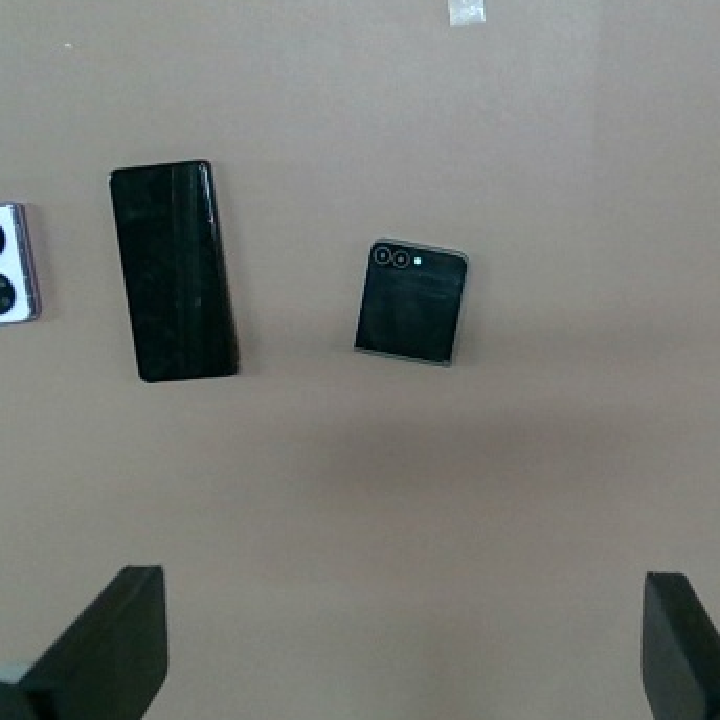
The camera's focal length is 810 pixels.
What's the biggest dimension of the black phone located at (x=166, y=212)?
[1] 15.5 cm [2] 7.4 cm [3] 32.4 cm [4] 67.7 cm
1
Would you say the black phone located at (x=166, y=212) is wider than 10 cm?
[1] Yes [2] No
2
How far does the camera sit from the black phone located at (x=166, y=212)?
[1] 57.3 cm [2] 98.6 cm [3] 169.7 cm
1
